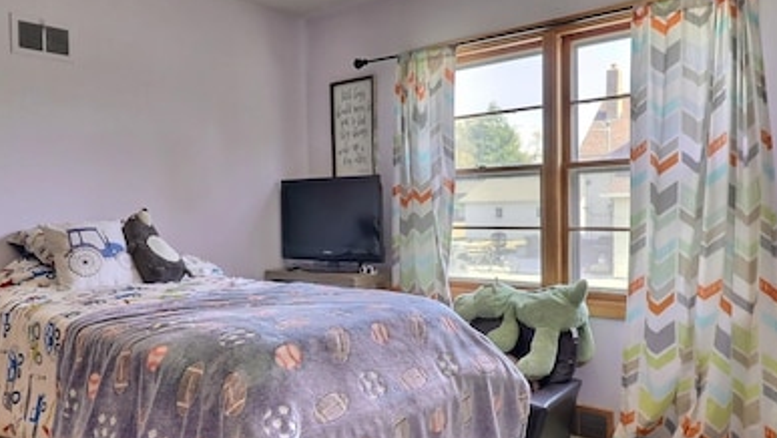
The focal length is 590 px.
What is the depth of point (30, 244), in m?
2.75
